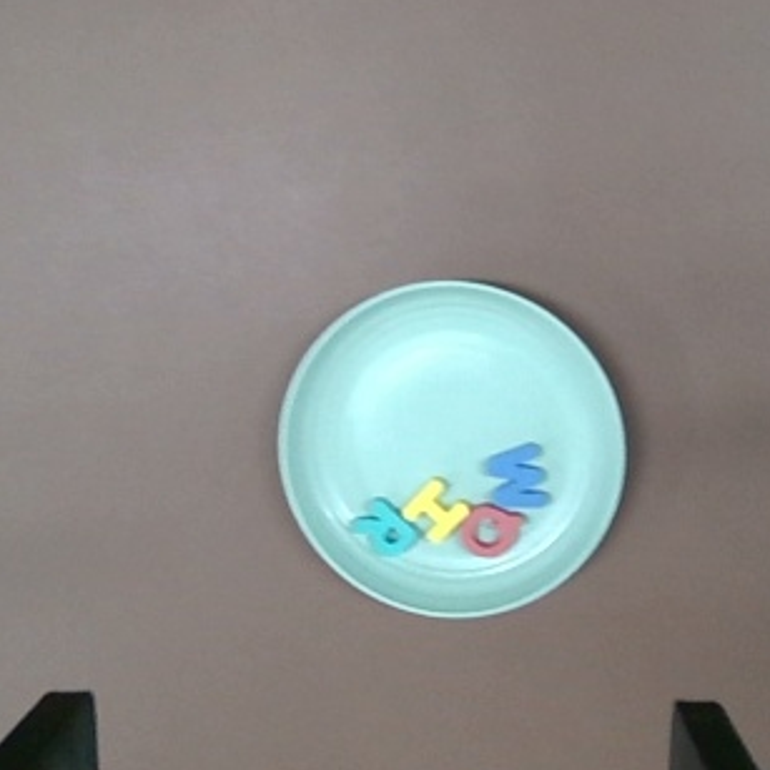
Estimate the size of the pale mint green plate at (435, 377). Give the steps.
Actual size ≈ 20.0 cm
Edges: (279, 448), (623, 448)
Size in pixels = 623 − 279 = 344 px
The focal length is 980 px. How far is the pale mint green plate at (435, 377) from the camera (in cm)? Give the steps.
Distance from the camera = focal length × actual size / size in pixels = 980 × 20.0 / 344 = 57.0 cm
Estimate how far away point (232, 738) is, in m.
0.631
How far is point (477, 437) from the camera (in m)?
0.580
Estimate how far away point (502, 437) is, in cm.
57.8
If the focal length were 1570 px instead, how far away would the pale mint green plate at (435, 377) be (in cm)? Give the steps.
Distance from the camera = focal length × actual size / size in pixels = 1570 × 20.0 / 344 = 91.3 cm
